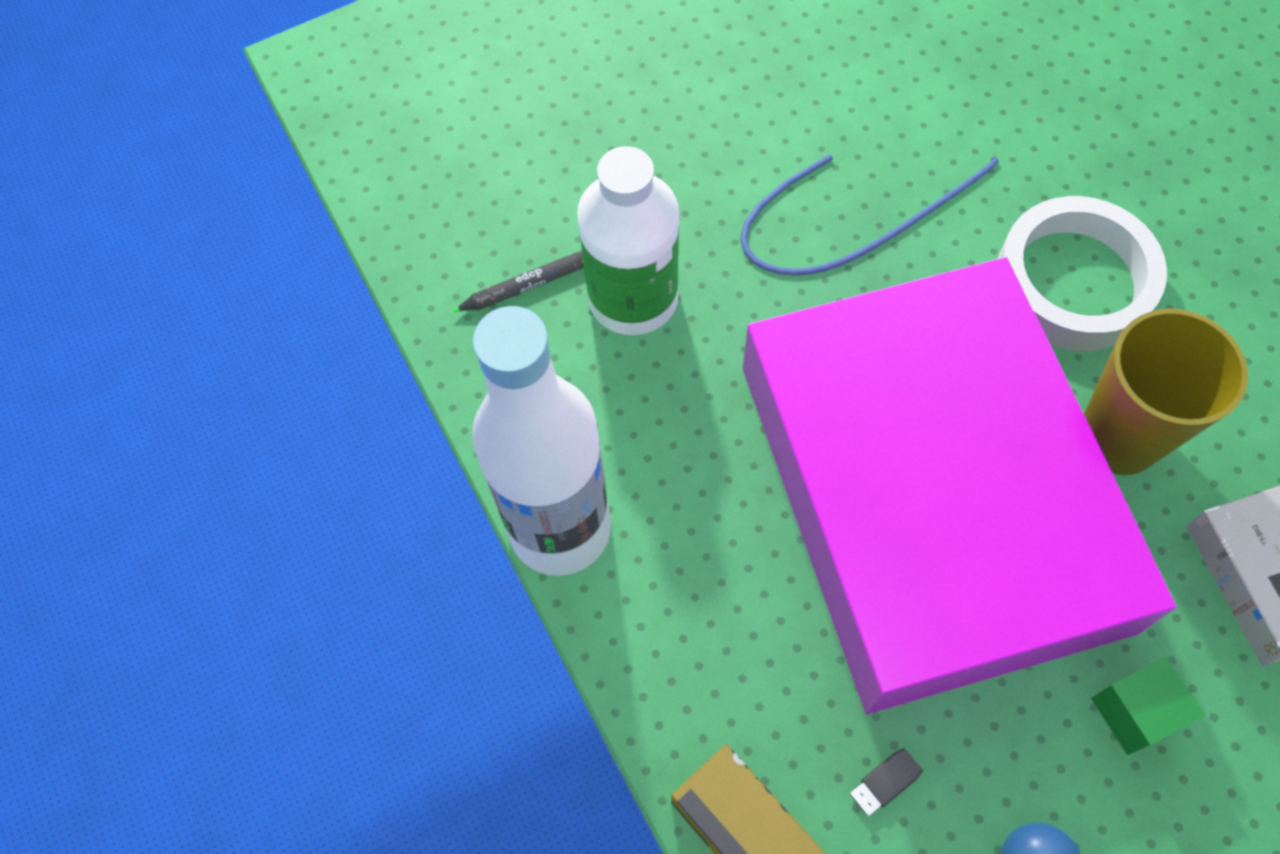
Q: Are the camera and the box at (947, 485) separated by more than 40 cm? Write 1 for yes and 0 for no.
A: 1
Q: how far behind the bottle at (630, 244), depth-wise, is the spot at pixel (397, 540), in centimeters?
A: How much farther the spot at pixel (397, 540) is than the bottle at (630, 244) from the camera: 84 cm.
Q: How far is the spot at pixel (879, 532) away from the cube at (1147, 706), in centimeters?
A: distance from the spot at pixel (879, 532) to the cube at (1147, 706) is roughly 16 cm
Q: distance camera the spot at pixel (1054, 213)
[centimeters]
A: The spot at pixel (1054, 213) is at a depth of 75 cm.
Q: In this picture, how far from the camera is the cube at (1147, 706), in centimeters?
A: The cube at (1147, 706) appears at a camera distance of 61 cm.
